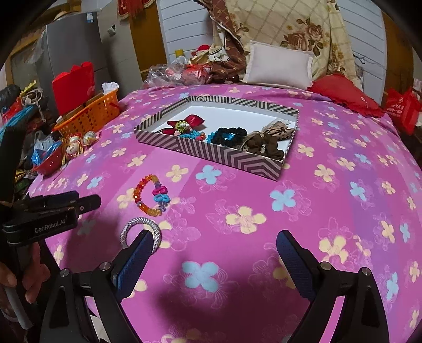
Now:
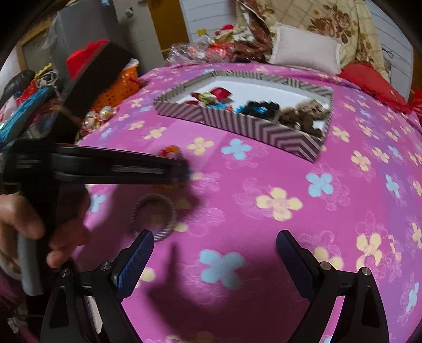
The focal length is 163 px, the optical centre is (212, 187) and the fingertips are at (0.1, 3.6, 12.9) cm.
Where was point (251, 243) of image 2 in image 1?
[224, 254]
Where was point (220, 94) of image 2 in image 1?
[194, 121]
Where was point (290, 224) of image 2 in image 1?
[255, 236]
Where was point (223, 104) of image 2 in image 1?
[197, 132]
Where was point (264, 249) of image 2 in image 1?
[236, 258]
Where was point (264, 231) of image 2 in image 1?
[233, 243]
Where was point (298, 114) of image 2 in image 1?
[264, 137]
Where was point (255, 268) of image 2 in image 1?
[229, 274]
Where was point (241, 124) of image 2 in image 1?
[212, 152]
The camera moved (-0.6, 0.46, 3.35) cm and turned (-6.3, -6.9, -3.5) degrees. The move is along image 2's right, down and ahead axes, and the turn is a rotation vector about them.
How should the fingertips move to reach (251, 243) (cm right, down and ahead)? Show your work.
Match in image 1: (224, 254)
Lens distortion: too large to triangulate
Estimated depth ≈ 13.3 cm
Right of the camera ≈ 3.4 cm
Down from the camera ≈ 4.9 cm
Offset = (right, down, depth) - fingertips = (3.4, 4.9, 13.3) - (0.1, 3.6, 12.9) = (3.3, 1.3, 0.4) cm
Between the fingers? maybe
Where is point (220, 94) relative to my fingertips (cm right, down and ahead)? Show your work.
Match in image 1: (194, 121)
Lens distortion: too large to triangulate
Estimated depth ≈ 28.4 cm
Right of the camera ≈ 1.6 cm
Down from the camera ≈ -18.5 cm
Offset = (right, down, depth) - fingertips = (1.6, -18.5, 28.4) - (0.1, 3.6, 12.9) = (1.5, -22.1, 15.5) cm
Between the fingers? no
